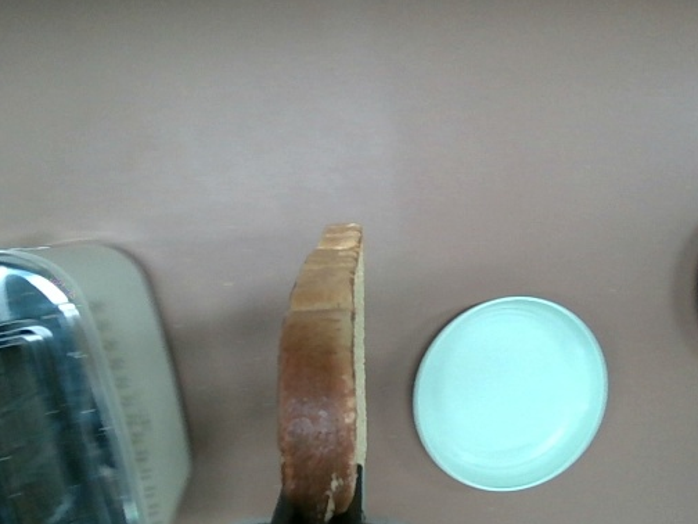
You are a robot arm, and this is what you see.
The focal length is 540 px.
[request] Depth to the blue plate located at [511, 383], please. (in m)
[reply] The camera is 0.547m from the blue plate located at [511, 383].
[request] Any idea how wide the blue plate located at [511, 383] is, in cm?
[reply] 20.1cm, roughly.
